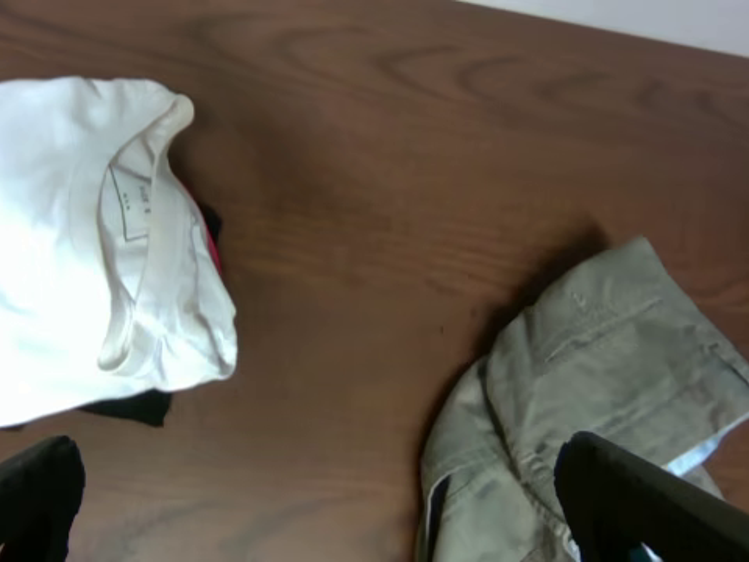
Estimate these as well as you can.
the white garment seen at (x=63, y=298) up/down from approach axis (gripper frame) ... Down: 6 cm.
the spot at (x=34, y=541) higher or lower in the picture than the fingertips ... Lower.
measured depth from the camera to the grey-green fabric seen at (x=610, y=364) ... 41 cm.
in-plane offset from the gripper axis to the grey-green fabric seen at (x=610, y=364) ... Right: 24 cm, down: 17 cm.
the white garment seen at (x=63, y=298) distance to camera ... 29 cm.
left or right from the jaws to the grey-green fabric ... Right.
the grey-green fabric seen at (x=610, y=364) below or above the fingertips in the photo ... Above.
